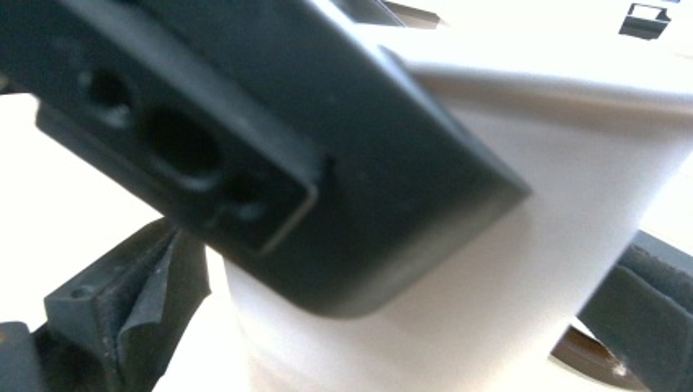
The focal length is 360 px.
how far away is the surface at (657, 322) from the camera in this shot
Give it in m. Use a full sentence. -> Relative to the camera, the surface at (657, 322) sits at a depth of 0.067 m.
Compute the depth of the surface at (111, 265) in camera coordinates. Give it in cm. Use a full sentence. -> The range from the camera to the surface at (111, 265) is 6.4 cm.
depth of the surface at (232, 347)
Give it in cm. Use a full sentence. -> In camera coordinates, the surface at (232, 347) has a depth of 15.9 cm.
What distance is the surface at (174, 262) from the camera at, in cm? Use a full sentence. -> The surface at (174, 262) lies at roughly 7.2 cm from the camera.
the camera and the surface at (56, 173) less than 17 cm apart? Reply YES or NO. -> NO.
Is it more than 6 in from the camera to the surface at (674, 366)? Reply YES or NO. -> NO.
